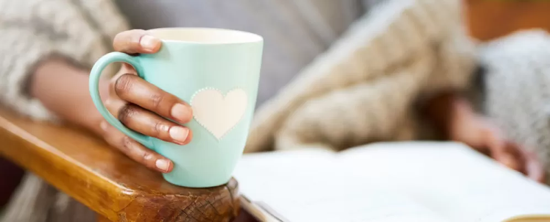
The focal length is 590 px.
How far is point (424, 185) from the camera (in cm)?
53.8
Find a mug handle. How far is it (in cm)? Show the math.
Pixel: (98, 100)
Edges: (103, 56), (144, 145)
Size in pixels = sqrt((144 - 103)^2 + (145 - 56)^2) = 98 px
Actual size ≈ 7.0 cm
Depth = focal length * actual size / size in pixels = 590 * 7.0 / 98 = 42.1 cm
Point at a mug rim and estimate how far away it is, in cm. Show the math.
Pixel: (235, 33)
Edges: (147, 30), (262, 38)
Size in pixels = sqrt((262 - 147)^2 + (38 - 30)^2) = 115 px
Actual size ≈ 8.9 cm
Depth = focal length * actual size / size in pixels = 590 * 8.9 / 115 = 45.7 cm
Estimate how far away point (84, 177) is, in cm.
43.9
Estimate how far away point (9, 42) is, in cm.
57.9
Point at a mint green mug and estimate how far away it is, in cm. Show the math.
Pixel: (207, 92)
Edges: (188, 28), (210, 185)
Size in pixels = sqrt((210 - 188)^2 + (185 - 28)^2) = 159 px
Actual size ≈ 11.2 cm
Depth = focal length * actual size / size in pixels = 590 * 11.2 / 159 = 41.6 cm
